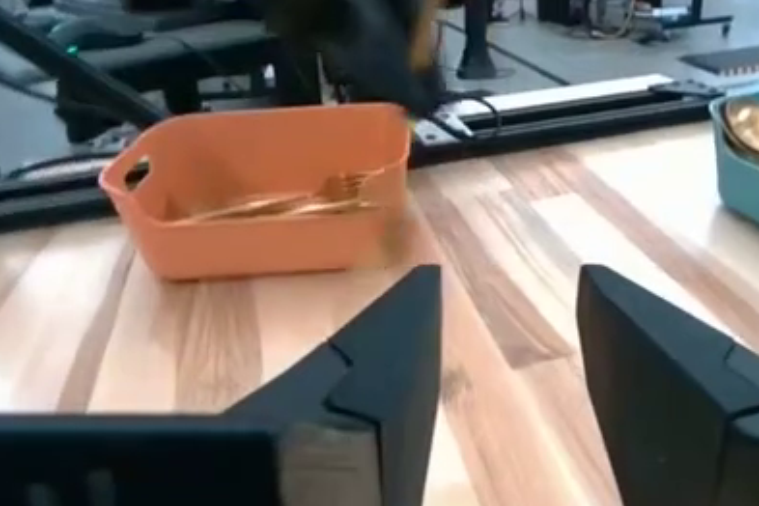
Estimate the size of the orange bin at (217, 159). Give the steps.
Physical span: about 19.1 cm
Edges: (114, 202), (405, 182)
Apparent span = sqrt((405 - 114)^2 + (202 - 182)^2) = 292 px
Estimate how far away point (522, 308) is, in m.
0.393
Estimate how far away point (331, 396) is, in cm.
6.2
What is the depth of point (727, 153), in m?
0.469
